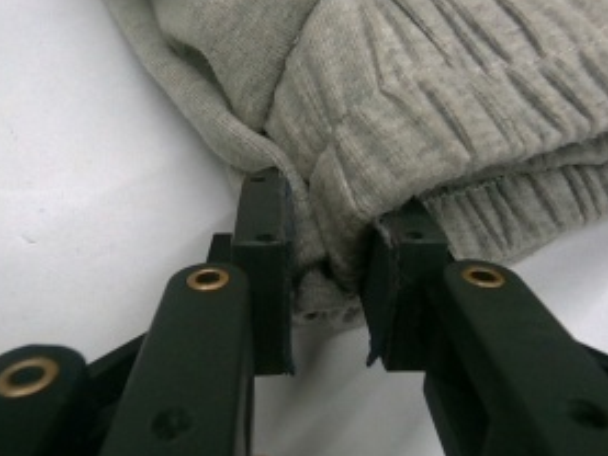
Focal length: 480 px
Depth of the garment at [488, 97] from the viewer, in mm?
88 mm.
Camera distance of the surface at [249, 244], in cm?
7.7 cm.
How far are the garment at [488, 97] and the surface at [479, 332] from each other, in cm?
4.7 cm.
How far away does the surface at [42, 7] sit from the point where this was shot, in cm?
14.9 cm.
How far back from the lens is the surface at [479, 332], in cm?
6.2 cm.
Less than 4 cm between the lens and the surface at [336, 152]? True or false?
False.
